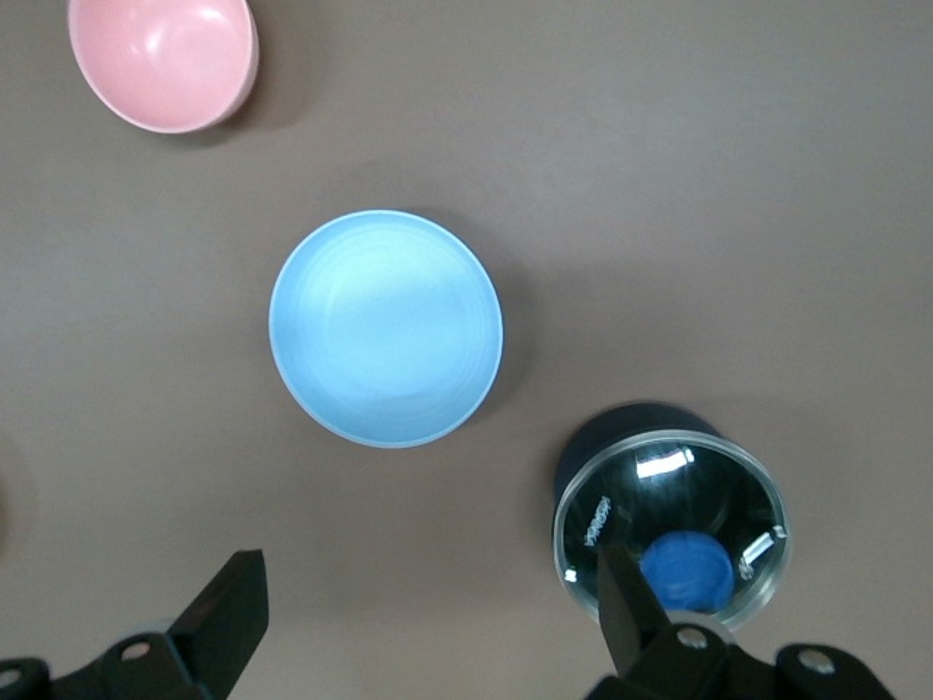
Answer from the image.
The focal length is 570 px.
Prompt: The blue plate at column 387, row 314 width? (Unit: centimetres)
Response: 19.8

